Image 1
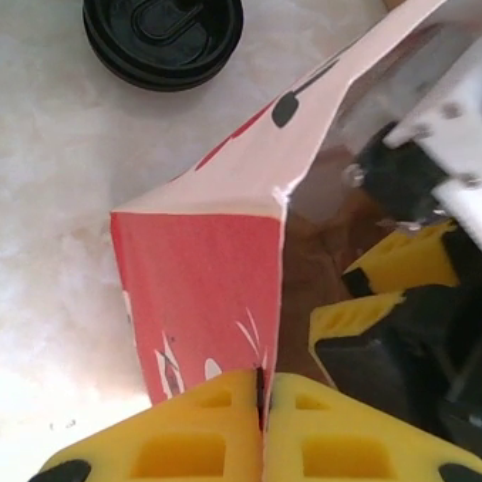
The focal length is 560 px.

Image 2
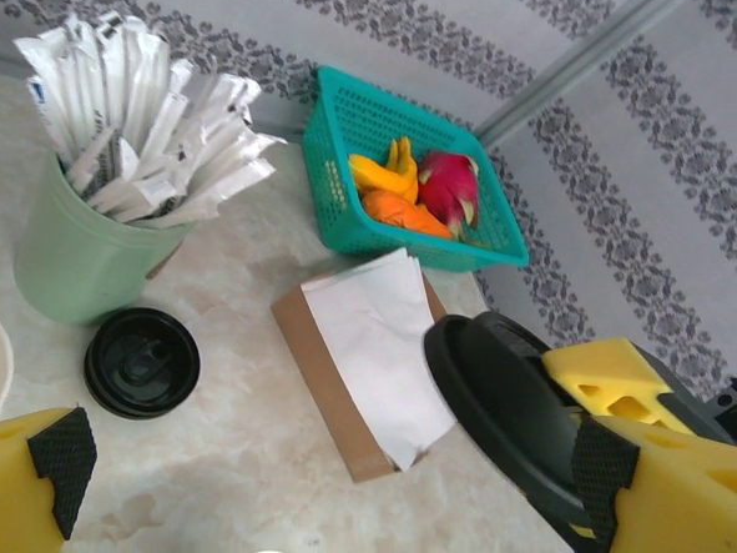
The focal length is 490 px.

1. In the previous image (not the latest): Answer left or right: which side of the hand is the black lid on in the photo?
Left
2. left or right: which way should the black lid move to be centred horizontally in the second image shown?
Right
